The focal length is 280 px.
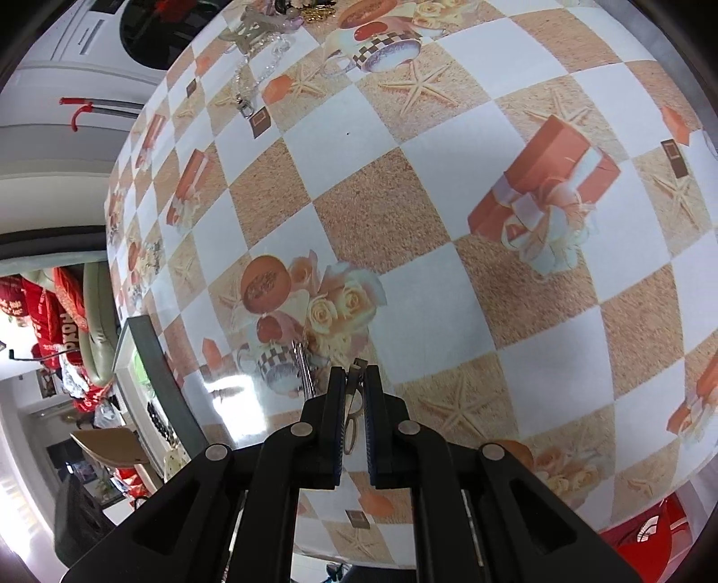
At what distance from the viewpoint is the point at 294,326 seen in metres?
0.190

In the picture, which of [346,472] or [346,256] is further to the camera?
[346,472]

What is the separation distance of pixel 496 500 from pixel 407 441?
3.2 centimetres

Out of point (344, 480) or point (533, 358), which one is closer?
point (533, 358)

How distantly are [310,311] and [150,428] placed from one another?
1.467 feet

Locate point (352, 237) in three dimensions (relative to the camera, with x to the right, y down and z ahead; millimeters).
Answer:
(0, -41, 161)

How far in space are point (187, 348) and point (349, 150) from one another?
255mm

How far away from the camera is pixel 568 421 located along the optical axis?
0.382ft

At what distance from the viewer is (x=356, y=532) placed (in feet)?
0.650

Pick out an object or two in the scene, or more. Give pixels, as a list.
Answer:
- beige looped hair tie (352, 425)

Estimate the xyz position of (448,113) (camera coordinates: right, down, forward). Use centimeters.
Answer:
(5.5, -11.0, 12.3)

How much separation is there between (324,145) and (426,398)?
0.172m

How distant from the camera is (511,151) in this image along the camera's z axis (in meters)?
0.113

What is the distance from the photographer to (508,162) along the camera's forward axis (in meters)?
0.115

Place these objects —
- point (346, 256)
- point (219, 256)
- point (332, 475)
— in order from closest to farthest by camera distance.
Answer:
point (332, 475), point (346, 256), point (219, 256)

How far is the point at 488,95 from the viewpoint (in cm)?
11.0

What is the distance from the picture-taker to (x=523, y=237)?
0.120 m

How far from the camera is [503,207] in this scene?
4.78 inches
